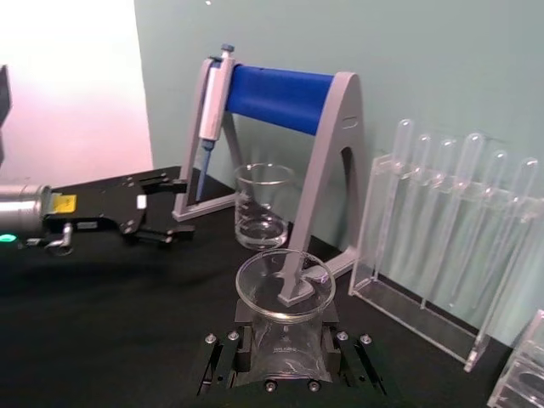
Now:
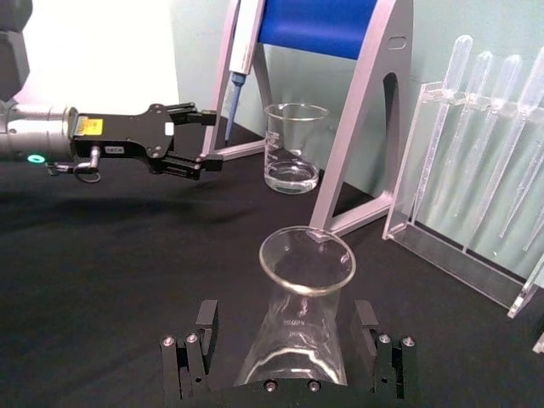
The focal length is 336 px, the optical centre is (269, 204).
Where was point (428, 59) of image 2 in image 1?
[380, 130]
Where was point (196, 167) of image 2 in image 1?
[168, 239]
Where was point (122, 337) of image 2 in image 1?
out of view
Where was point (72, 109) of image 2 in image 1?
[46, 187]
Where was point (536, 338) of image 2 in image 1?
[490, 392]
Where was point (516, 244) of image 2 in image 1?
[468, 297]
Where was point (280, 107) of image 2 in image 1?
[248, 168]
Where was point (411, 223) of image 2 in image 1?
[375, 278]
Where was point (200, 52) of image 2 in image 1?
[171, 107]
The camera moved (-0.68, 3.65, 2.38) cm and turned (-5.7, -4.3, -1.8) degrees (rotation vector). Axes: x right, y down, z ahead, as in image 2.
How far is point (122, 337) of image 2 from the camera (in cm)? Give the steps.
Match in image 1: out of view, so can't triangulate
Depth ≈ 28.1 cm
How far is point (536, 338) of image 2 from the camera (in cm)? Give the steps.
Match in image 1: (490, 392)
Lens distortion: small
Corrected for the turn = (490, 392) rotated by (5.7, 4.3, 1.8) degrees = (510, 366)
Shift in y = 366 − 338 = 28 px
Pixels from centre = 366 − 204 = 162 px
Depth = (focal length × move down − pixels from centre × move ahead) / shift = (336 × 3.65 − 162 × 2.38) / 28 = (1226.4 − 385.56) / 28 = 840.84 / 28 = 30.0 cm
